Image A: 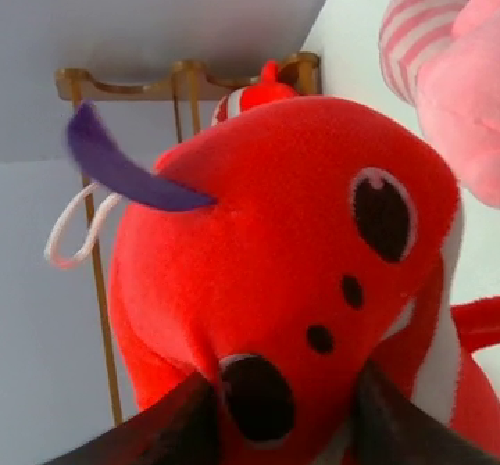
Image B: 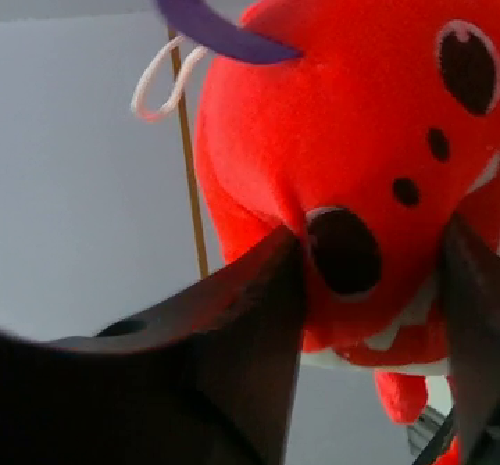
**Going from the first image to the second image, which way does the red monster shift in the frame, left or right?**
right

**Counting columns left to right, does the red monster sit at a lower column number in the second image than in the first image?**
no

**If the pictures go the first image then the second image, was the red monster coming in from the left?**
yes

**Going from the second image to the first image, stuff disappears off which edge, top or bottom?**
bottom

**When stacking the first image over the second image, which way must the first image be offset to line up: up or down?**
up

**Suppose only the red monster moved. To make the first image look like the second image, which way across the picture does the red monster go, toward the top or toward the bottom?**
toward the top

